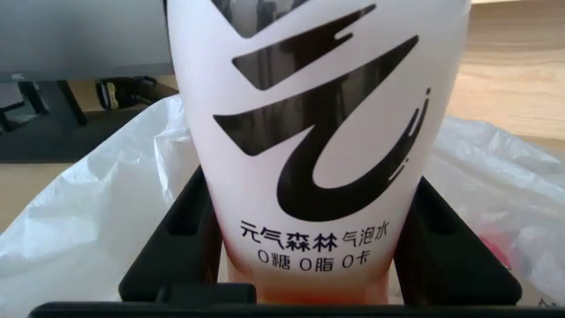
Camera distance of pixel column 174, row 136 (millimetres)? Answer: 107 millimeters.
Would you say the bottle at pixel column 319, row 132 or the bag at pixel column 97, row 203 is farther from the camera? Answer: The bag.
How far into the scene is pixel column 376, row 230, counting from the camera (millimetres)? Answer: 75 millimeters.
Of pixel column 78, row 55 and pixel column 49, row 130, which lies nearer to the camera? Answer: Pixel column 78, row 55.
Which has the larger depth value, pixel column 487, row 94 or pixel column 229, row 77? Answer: Pixel column 487, row 94.
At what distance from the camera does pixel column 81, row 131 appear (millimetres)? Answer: 505 millimeters.
